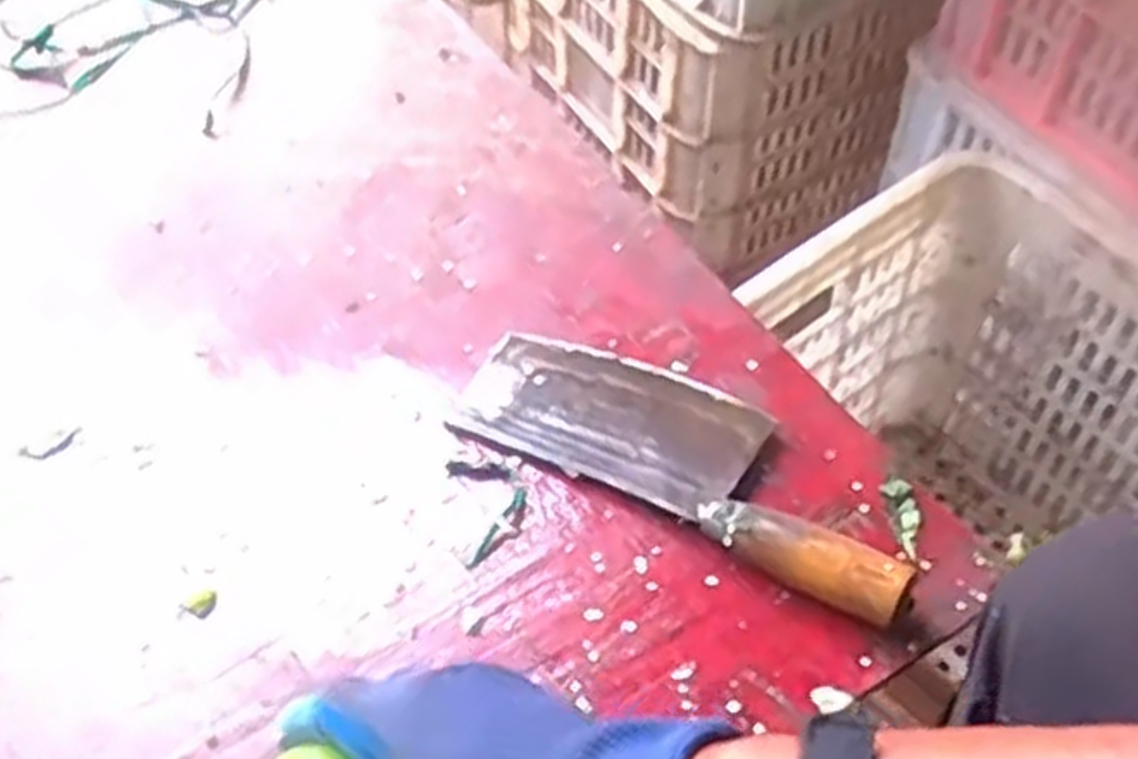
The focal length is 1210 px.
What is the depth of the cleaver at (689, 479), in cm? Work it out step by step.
Edges: (478, 365), (918, 573)
Physical size ≈ 24.0 cm
Size in the image = √((918 − 478)² + (573 − 365)²) = 487 px
Distance from the camera = focal length × physical size ÷ size in the image = 1210 × 24.0 ÷ 487 = 59.6 cm
